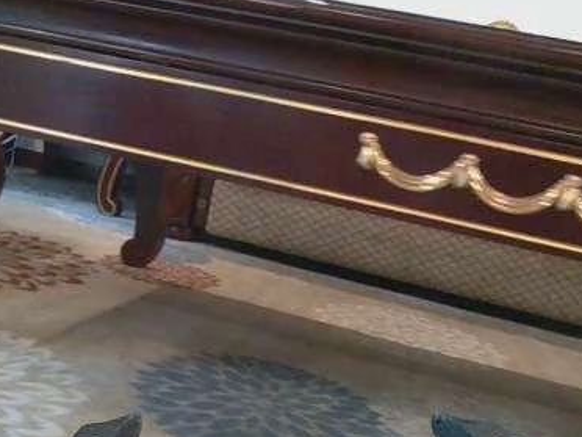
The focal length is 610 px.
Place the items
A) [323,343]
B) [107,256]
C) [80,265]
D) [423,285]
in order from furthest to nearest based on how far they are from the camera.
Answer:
[423,285] → [107,256] → [80,265] → [323,343]

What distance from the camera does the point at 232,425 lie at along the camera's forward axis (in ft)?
2.515

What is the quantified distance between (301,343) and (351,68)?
0.634 metres

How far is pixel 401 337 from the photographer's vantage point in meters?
1.393

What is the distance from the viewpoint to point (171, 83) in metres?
0.745

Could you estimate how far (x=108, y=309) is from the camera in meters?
1.125

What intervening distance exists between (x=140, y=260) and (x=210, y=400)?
0.756m

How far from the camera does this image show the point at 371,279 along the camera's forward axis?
1928 millimetres

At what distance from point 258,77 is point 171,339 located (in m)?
0.516

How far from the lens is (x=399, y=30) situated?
0.670 meters

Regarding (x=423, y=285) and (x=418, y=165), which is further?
(x=423, y=285)

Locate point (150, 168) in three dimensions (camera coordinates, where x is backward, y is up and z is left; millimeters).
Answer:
(-1526, 122, 348)

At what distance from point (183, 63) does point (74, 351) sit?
1.492 feet

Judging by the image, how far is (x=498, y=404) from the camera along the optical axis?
3.507ft

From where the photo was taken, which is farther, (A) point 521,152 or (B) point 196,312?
(B) point 196,312

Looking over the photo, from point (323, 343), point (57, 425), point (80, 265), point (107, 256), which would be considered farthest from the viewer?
point (107, 256)

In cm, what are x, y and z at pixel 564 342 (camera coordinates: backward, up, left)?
(-170.8, -34.6, -75.8)

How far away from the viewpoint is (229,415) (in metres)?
0.791

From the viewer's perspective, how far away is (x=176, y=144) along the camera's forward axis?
0.753 m

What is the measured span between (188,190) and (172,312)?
2.737 ft

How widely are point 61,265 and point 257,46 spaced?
855mm

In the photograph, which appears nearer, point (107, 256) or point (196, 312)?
point (196, 312)

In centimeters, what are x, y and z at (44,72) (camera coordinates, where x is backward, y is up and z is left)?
(-77.3, 18.2, 30.9)
